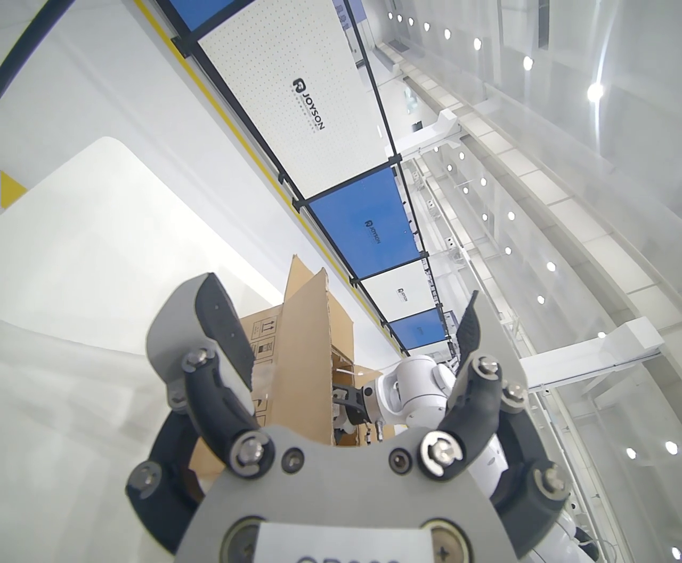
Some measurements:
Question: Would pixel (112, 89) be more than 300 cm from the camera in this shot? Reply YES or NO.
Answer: NO.

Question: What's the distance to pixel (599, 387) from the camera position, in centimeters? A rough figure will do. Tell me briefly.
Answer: Looking through the camera, pixel (599, 387) is about 619 cm away.

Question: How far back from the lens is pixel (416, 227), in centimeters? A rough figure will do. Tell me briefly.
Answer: Pixel (416, 227) sits 309 cm from the camera.

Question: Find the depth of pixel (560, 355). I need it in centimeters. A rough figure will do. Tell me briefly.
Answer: The distance between the lens and pixel (560, 355) is 600 cm.

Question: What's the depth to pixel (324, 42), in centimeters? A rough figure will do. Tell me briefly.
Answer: Seen from the camera, pixel (324, 42) lies at a depth of 171 cm.

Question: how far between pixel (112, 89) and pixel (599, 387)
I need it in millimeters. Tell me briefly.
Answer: A string stretched from pixel (112, 89) to pixel (599, 387) would measure 9959 mm.

